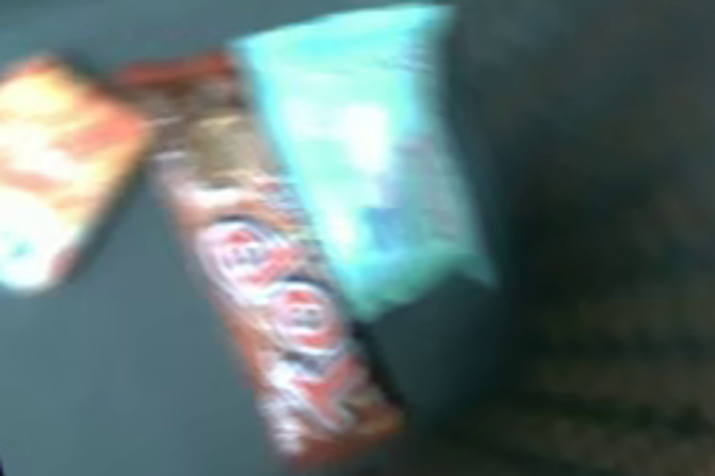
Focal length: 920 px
> Would the red snack packet at pixel <330, 412> make it through a 0.96 in-wide passage? (yes/no)
no
> Along the viewing direction, how far away is the red snack packet at pixel <330, 412>? Report lengths in inches.
14.0 in
> What's the span of the red snack packet at pixel <330, 412> along its longest direction? Report lengths in inches.
6.9 in
